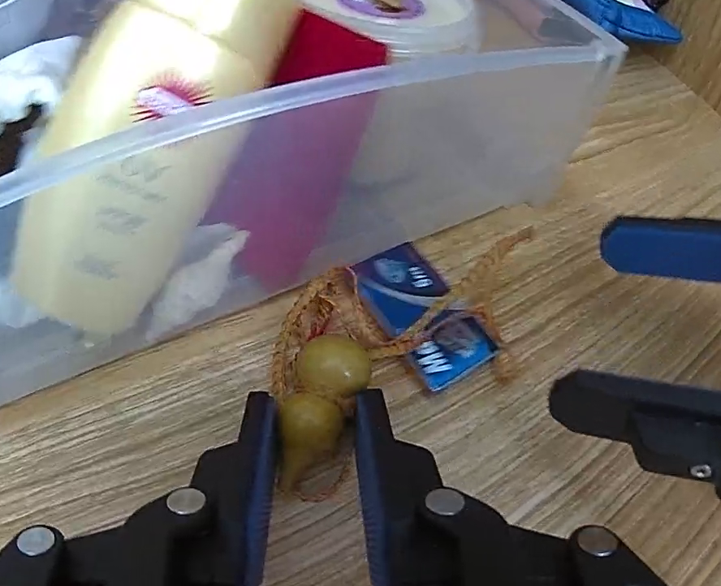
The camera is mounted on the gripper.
What's the depth to the spot at pixel (557, 317)? Reply in plain English.

The camera depth at the spot at pixel (557, 317) is 0.163 meters.

What's the depth to the spot at pixel (124, 147)? Reply in plain English.

The camera depth at the spot at pixel (124, 147) is 0.075 meters.

What's the depth to the spot at pixel (247, 49)? Reply in plain English.

The camera depth at the spot at pixel (247, 49) is 0.108 meters.

What's the depth to the spot at pixel (347, 480)? Reply in plain English.

The camera depth at the spot at pixel (347, 480) is 0.123 meters.

